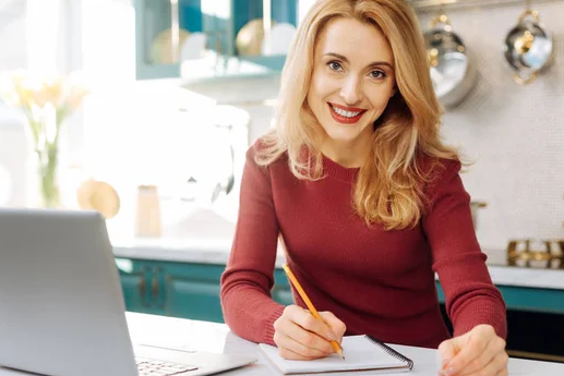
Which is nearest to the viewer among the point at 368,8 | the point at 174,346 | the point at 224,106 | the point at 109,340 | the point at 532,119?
the point at 109,340

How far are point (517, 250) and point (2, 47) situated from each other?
8.84 ft

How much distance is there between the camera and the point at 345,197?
162 centimetres

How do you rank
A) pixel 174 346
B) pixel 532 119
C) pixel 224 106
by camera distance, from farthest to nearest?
pixel 224 106 > pixel 532 119 > pixel 174 346

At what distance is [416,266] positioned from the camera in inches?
62.3

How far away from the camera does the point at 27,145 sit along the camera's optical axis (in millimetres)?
3950

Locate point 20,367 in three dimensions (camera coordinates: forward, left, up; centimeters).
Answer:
(108, 37, -25)

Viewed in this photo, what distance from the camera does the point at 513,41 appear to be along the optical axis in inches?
106

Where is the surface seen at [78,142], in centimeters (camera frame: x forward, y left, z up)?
(399, 106, 24)

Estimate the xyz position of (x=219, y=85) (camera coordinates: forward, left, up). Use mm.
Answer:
(3522, 286, 472)

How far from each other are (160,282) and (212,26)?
1085mm

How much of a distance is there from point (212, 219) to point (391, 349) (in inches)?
96.5

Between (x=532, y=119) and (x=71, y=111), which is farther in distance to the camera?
(x=71, y=111)

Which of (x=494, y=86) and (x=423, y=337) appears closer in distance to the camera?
(x=423, y=337)

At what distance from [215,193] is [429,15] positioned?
1231 mm

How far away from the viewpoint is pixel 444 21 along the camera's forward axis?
112 inches

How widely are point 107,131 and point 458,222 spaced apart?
9.01ft

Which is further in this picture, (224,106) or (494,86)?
(224,106)

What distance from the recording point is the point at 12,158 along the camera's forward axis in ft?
12.8

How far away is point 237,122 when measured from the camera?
347cm

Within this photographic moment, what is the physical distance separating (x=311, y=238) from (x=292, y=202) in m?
0.09

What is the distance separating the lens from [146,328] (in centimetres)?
139

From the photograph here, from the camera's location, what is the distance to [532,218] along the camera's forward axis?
2778 millimetres
